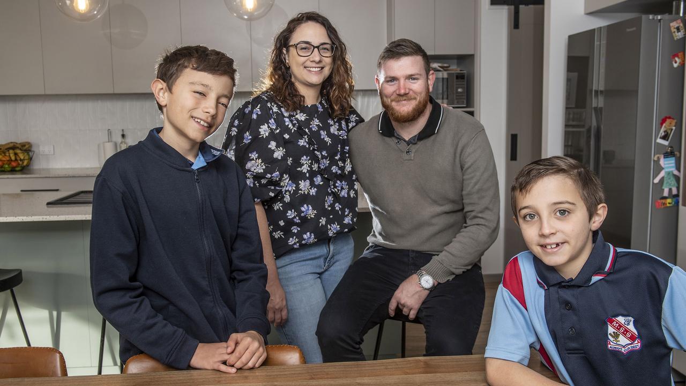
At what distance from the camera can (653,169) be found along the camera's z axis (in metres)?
2.60

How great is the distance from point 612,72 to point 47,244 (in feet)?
9.10

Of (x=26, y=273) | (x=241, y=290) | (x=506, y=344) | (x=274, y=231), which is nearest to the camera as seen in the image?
(x=506, y=344)

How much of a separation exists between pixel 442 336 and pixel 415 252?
0.34 m

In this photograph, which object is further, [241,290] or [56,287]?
[56,287]

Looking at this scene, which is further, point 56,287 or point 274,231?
point 56,287

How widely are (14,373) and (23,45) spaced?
389cm

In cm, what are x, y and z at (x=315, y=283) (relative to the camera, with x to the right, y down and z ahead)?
(-9, 30, 187)

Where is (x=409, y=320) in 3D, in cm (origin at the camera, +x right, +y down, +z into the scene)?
(22, 42, 184)

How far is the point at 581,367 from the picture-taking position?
111cm

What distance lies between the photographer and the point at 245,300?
1396 mm

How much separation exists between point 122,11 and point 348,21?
1754mm

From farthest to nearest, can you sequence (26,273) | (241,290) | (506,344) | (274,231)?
1. (26,273)
2. (274,231)
3. (241,290)
4. (506,344)

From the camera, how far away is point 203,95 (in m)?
1.37

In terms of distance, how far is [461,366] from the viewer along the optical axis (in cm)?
101

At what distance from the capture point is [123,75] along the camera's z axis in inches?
173

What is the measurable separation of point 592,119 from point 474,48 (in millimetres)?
1707

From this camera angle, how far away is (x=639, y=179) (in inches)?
103

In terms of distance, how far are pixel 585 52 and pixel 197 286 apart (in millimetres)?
2455

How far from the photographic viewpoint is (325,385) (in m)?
0.93

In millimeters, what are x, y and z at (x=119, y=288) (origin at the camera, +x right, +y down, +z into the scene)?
(-493, 211, 1237)

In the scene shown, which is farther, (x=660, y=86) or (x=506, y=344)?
(x=660, y=86)

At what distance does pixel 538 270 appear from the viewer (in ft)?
3.76
